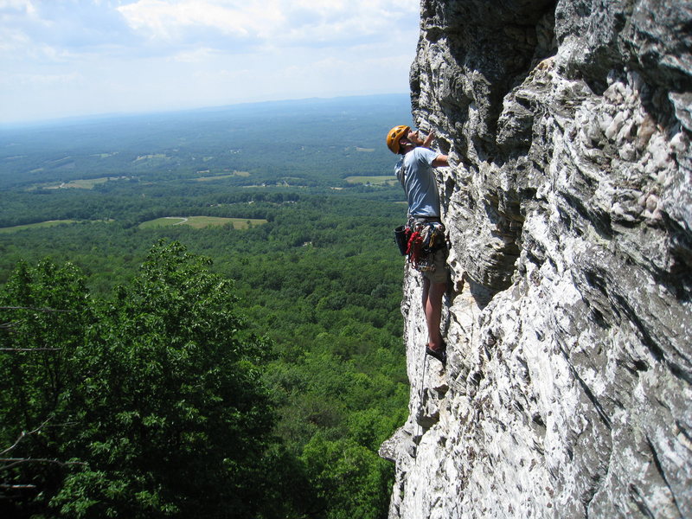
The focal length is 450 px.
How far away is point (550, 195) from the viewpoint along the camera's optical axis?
3.57 m

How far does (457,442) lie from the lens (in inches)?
205

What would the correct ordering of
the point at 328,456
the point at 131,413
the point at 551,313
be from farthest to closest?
the point at 328,456 > the point at 131,413 > the point at 551,313

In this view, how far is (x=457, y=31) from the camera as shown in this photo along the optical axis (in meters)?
4.90

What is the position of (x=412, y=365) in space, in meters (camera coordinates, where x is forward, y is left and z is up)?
(8.68, -1.28, -2.05)

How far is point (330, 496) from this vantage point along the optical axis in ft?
47.5

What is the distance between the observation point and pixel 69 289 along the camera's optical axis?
10.2 meters

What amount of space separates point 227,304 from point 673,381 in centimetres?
1058

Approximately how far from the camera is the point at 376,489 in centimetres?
1459

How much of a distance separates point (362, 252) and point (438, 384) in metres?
68.5

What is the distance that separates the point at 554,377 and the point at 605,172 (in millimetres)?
1506

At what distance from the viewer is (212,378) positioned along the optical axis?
1040cm

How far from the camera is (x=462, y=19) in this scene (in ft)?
15.0

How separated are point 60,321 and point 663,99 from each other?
11.0 meters

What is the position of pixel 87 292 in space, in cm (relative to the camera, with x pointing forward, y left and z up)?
(1091, 628, -81)

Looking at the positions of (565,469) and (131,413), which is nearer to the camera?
(565,469)

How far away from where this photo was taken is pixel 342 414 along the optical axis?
2284 centimetres

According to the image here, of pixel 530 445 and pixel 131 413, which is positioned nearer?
pixel 530 445

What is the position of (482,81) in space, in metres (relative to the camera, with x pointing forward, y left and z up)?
(4.59, -1.39, 1.82)

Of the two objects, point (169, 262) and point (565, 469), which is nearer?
point (565, 469)

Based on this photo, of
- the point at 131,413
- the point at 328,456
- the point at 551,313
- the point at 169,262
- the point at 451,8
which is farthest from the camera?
the point at 328,456

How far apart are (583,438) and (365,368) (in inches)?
1196

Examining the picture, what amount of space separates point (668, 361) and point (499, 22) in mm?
3344
